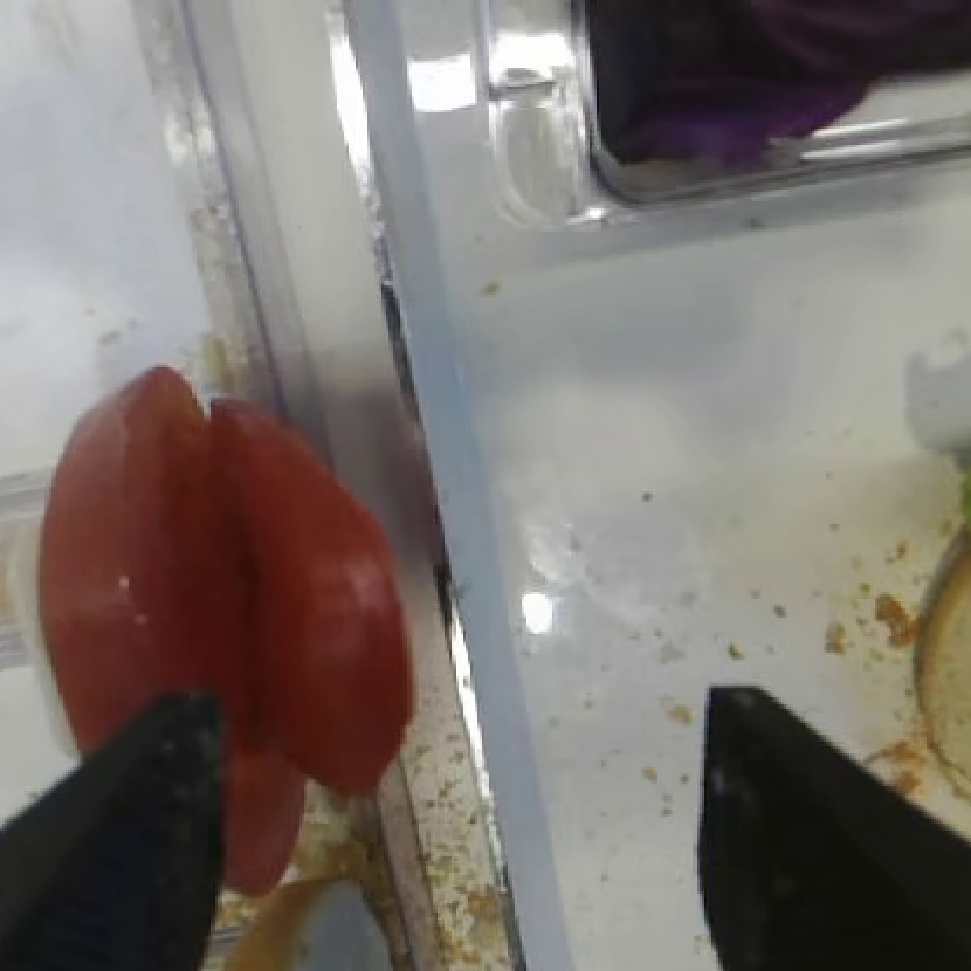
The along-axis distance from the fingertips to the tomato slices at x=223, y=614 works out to 48 millimetres.
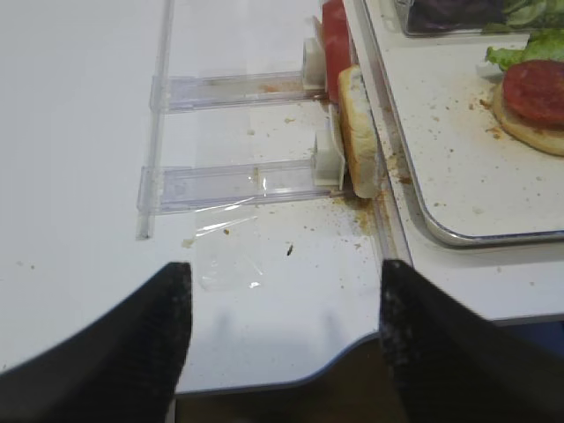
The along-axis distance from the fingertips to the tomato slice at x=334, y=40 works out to 237 millimetres.
